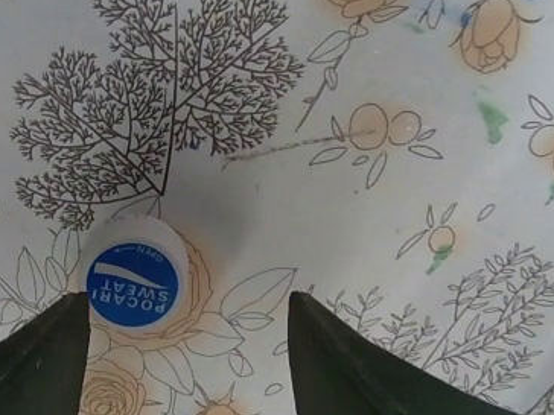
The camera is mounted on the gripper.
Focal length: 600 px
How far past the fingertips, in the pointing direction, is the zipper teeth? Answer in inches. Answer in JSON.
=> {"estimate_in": null}
